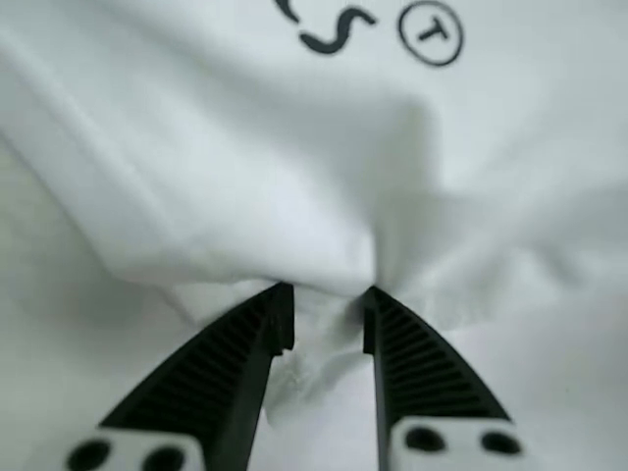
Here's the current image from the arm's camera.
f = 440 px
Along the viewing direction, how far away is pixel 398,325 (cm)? Looks like 13.8 cm.
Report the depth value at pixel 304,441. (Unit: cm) It's 14.2 cm away.
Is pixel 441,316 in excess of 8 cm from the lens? yes
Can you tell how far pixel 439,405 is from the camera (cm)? I'd estimate 10.5 cm.
